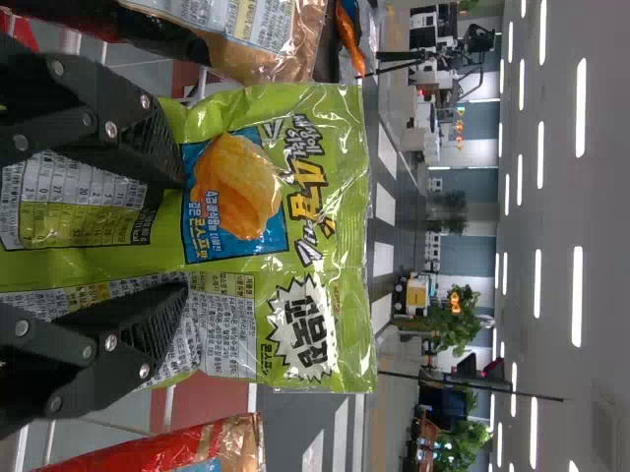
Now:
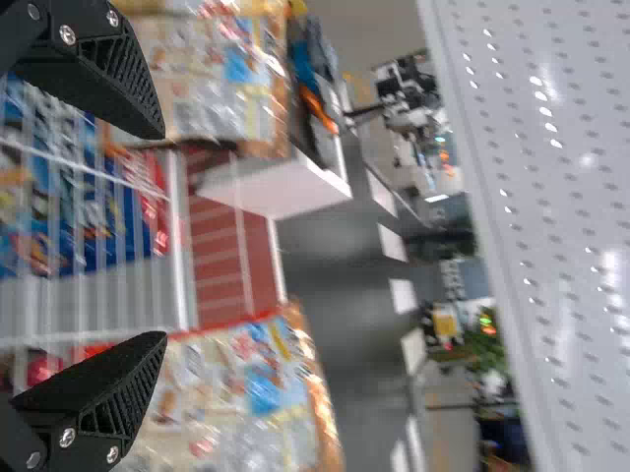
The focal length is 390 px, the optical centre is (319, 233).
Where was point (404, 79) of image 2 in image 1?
[440, 34]
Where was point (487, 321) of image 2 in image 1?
[455, 299]
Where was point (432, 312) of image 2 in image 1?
[406, 280]
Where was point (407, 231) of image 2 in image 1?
[401, 195]
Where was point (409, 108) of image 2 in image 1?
[438, 68]
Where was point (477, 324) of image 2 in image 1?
[445, 301]
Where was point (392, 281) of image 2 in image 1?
[375, 243]
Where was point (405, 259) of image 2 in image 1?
[392, 222]
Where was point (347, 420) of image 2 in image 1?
hidden
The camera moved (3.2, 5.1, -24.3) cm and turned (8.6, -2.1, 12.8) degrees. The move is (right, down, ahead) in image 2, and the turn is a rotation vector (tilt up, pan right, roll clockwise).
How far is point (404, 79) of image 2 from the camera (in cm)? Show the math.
Same point in image 1: (440, 34)
Lens distortion: small
With the camera's turn undone = (440, 34) rotated by (-8.6, 2.1, -12.8) degrees = (409, 80)
Parallax in x = 409 - 404 = 5 px, too small to triangulate
Depth ≈ 698.9 cm
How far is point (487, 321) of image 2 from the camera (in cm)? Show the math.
Same point in image 1: (455, 299)
Lens distortion: small
With the camera's turn undone = (455, 299) rotated by (-8.6, 2.1, -12.8) degrees = (494, 327)
Parallax in x = 494 - 487 = 7 px, too small to triangulate
Depth ≈ 688.4 cm
